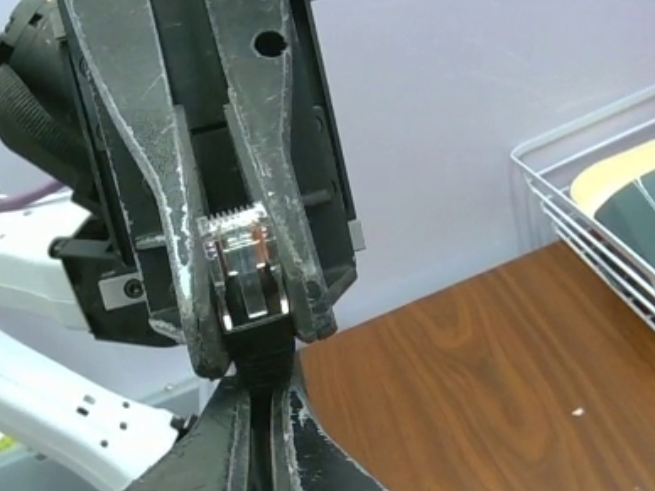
Range to the surface at x=419, y=167?
a. 28.4 inches b. 18.5 inches c. 43.7 inches d. 67.2 inches
Answer:
a.
Can you tell how far the surface at x=176, y=81 is from the camera?
a. 1.5 inches b. 15.6 inches c. 3.3 inches d. 7.2 inches
Answer:
d.
Quick one: depth of the surface at x=556, y=469?
a. 19.9 inches b. 4.4 inches c. 9.4 inches d. 42.4 inches
Answer:
a.
Let me know the depth of the surface at x=387, y=319.
a. 19.7 inches b. 28.9 inches c. 42.5 inches
Answer:
b.
What is the direct line distance between the surface at x=171, y=208 and the surface at x=176, y=81?
a. 2.7 inches b. 1.4 inches
Answer:
a.
In the actual world, the surface at x=387, y=319 is how far from the surface at x=272, y=107?
a. 23.7 inches b. 11.9 inches
Answer:
a.
Estimate depth: the surface at x=613, y=410.
a. 57.5 inches b. 34.7 inches c. 20.9 inches
Answer:
c.
How far is the surface at x=272, y=107 from where the picture was taken?
a. 14.3 inches b. 22.4 inches c. 9.1 inches d. 5.8 inches
Answer:
d.
